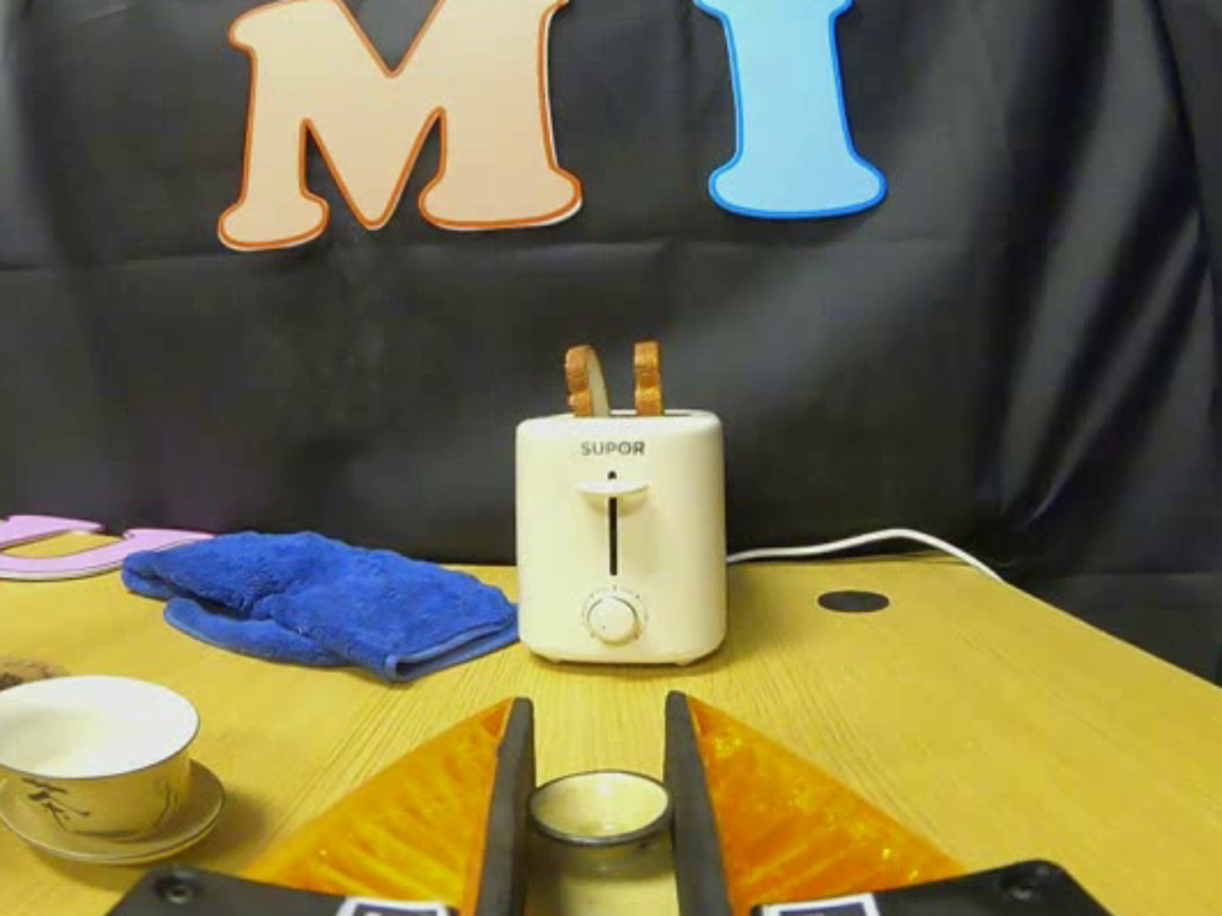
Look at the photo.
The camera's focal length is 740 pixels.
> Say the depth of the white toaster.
From the viewpoint of this photo, the white toaster is 42.5 centimeters away.
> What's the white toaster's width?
The span of the white toaster from edge to edge is 12.6 centimeters.
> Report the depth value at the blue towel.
Measured from the camera, the blue towel is 46.4 centimeters away.
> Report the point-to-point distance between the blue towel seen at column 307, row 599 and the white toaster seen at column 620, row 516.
The estimated distance from the white toaster seen at column 620, row 516 to the blue towel seen at column 307, row 599 is 23.4 centimeters.
